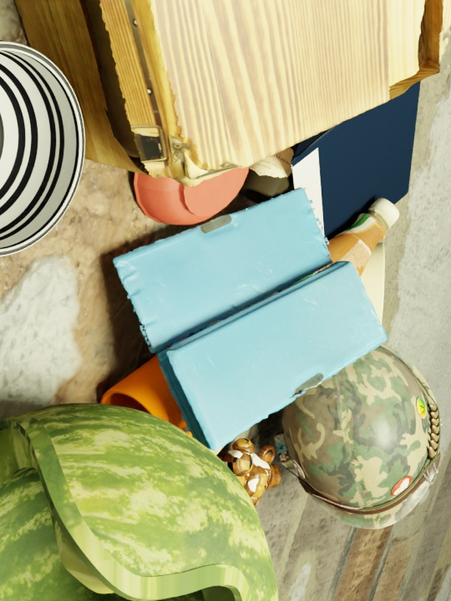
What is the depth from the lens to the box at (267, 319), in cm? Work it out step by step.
Edge pixels: (157, 357), (357, 264)
Real size across the view ~ 19.2 cm
Size in pixels = sqrt((357 - 157)**2 + (357 - 264)**2) = 221 px
Focal length ~ 770 px
Distance from the camera = focal length * real size / size in pixels = 770 * 19.2 / 221 = 66.9 cm
